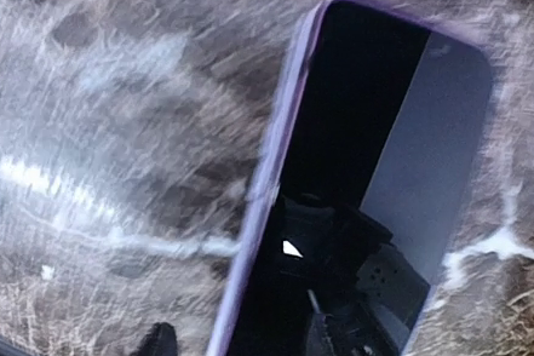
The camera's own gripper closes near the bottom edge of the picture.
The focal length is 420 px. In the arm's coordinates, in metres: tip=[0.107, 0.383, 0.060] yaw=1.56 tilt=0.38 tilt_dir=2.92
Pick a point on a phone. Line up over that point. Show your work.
Phone: at (369, 147)
Going straight down, the gripper lands at: (233, 269)
Offset right in the image ~ 0.046 m
Offset up in the image ~ 0.042 m
Image right, in the arm's axes = (cos(yaw), sin(yaw)) = (cos(1.56), sin(1.56)) = (0.011, 1.000)
Image up, in the arm's axes = (-sin(yaw), cos(yaw)) = (-1.000, 0.011)
Move = offset right * image right + offset up * image up = 0.046 * (0.011, 1.000) + 0.042 * (-1.000, 0.011) = (-0.041, 0.046) m
New position = tip + move = (0.107, 0.383) + (-0.041, 0.046) = (0.066, 0.429) m
Length of the move = sqrt((-0.041)**2 + 0.046**2) = 0.062 m
Lined up before the move (within 0.02 m)? 0.062 >= 0.02, so no
